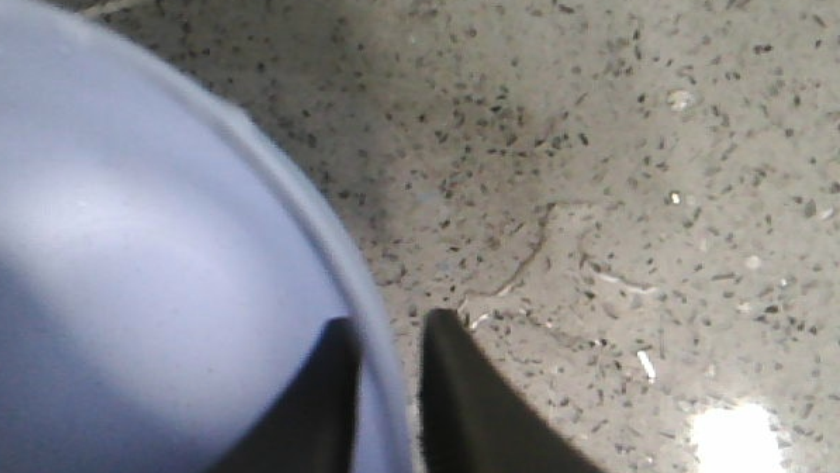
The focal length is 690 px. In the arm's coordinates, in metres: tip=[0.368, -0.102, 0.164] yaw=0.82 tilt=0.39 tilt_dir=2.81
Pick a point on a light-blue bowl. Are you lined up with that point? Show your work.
Light-blue bowl: pixel (109, 293)
Going straight down, the gripper lands at: (428, 313)
Offset right in the image ≈ -0.075 m
Offset up in the image ≈ 0.006 m
Image right, in the arm's axes = (cos(yaw), sin(yaw)) = (cos(0.82), sin(0.82)) = (0.682, 0.731)
Image up, in the arm's axes = (-sin(yaw), cos(yaw)) = (-0.731, 0.682)
Move = offset right × image right + offset up × image up = -0.075 × (0.682, 0.731) + 0.006 × (-0.731, 0.682) = (-0.056, -0.051) m
New position = tip + move = (0.368, -0.102) + (-0.056, -0.051) = (0.312, -0.153) m
Length of the move = √((-0.056)² + (-0.051)²) = 0.076 m
Lined up (within 0.02 m)? 0.076 ≥ 0.02, so no
